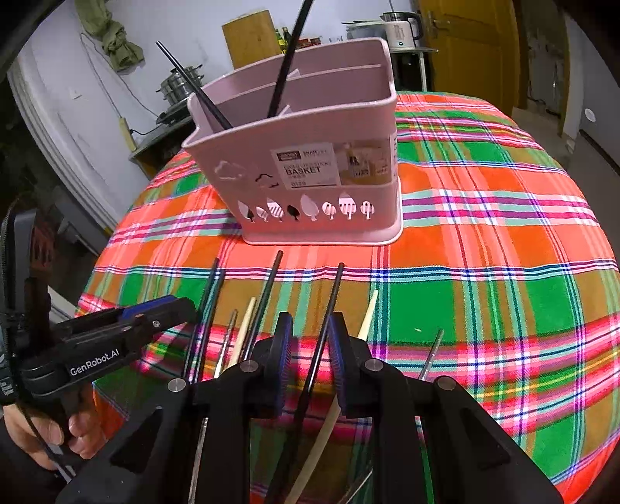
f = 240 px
How far does the spot at (x=241, y=213) lie from the point of view of this shot (metres)?
=> around 0.195 metres
what is distance between the spot at (x=362, y=332) and the spot at (x=388, y=255)
(in metres)
=> around 0.062 metres
From the camera's point of view, how much farther is the spot at (x=388, y=255) than the spot at (x=408, y=326) (metres)?
=> around 0.034 metres
At what distance from the camera does the spot at (x=362, y=332) appear (metres)?
=> around 0.141 metres
How far into the scene is the spot at (x=291, y=430), counting from the camera (metres)?
=> around 0.118 metres
Which is the closer of the two, the spot at (x=481, y=395) or the spot at (x=309, y=88)?
=> the spot at (x=481, y=395)
